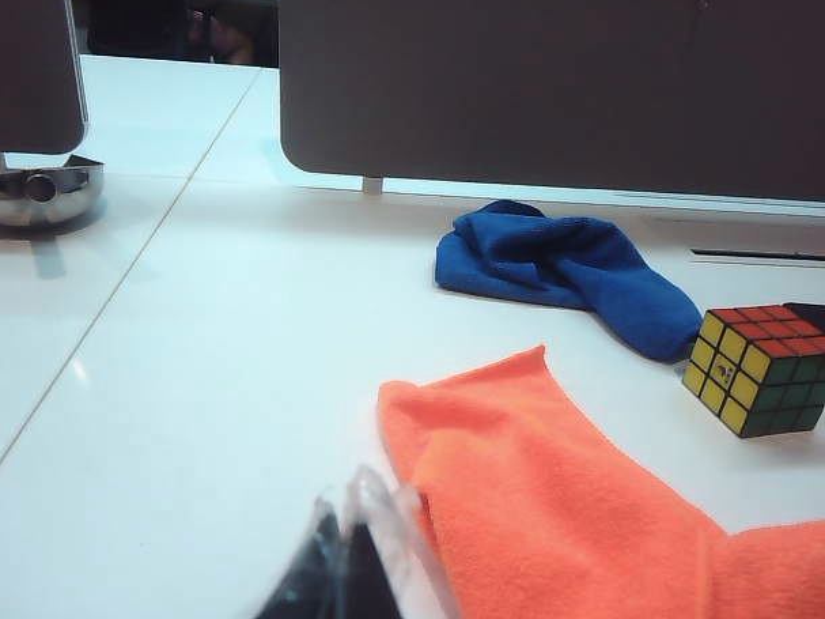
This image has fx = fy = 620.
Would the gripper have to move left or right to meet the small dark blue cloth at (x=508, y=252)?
right
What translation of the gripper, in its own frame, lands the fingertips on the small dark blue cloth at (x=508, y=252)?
right: 3.7 inches; down: 5.4 inches; forward: 15.7 inches
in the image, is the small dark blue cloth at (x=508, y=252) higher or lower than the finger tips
higher
